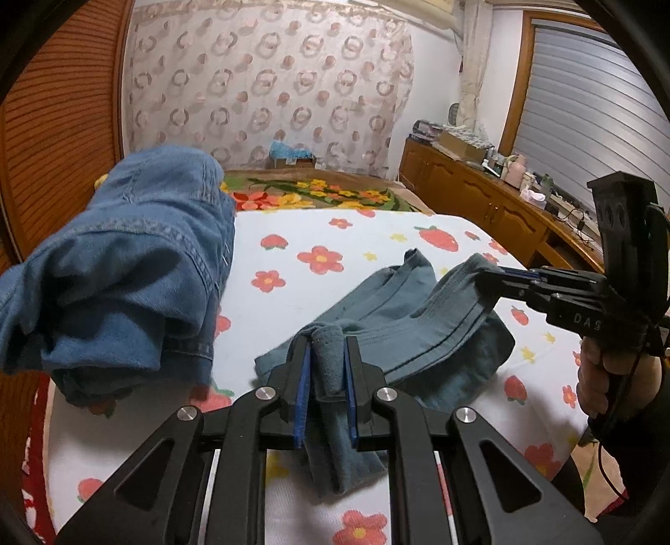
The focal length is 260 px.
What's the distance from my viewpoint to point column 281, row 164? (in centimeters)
165.2 cm, roughly.
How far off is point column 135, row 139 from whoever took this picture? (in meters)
1.338 m from the camera.
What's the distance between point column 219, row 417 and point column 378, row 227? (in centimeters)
It's about 36.4 cm.
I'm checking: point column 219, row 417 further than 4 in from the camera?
No.
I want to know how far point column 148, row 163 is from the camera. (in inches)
Somewhere near 7.4 in.
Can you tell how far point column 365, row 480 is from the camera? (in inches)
Roughly 4.8 in from the viewpoint.
